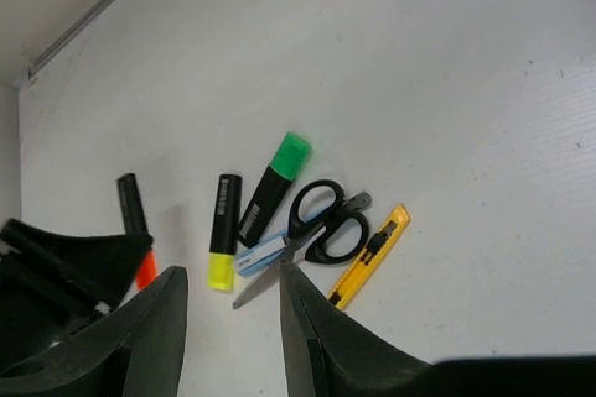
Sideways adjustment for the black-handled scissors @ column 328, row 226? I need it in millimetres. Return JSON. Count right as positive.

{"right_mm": 65}

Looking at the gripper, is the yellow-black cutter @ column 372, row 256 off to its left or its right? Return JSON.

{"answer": "right"}

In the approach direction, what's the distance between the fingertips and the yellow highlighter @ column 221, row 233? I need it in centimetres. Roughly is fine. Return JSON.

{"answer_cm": 19}

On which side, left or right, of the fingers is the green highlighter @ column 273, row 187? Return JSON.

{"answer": "right"}

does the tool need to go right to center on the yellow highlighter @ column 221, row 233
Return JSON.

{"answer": false}

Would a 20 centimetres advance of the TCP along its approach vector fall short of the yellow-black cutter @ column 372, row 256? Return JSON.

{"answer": false}

